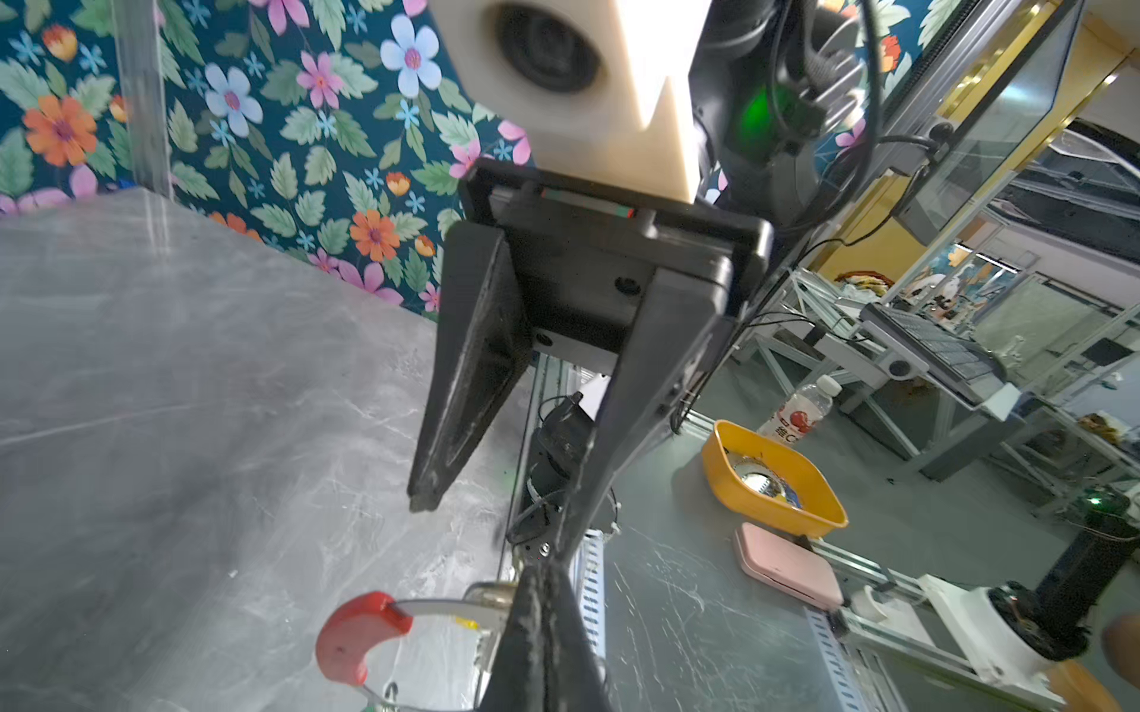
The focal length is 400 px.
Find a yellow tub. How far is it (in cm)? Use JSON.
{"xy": [821, 515], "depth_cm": 70.4}
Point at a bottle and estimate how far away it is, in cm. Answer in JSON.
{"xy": [805, 409], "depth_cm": 79.0}
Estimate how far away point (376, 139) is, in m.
0.63
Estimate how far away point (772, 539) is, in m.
0.62
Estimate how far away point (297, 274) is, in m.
0.65
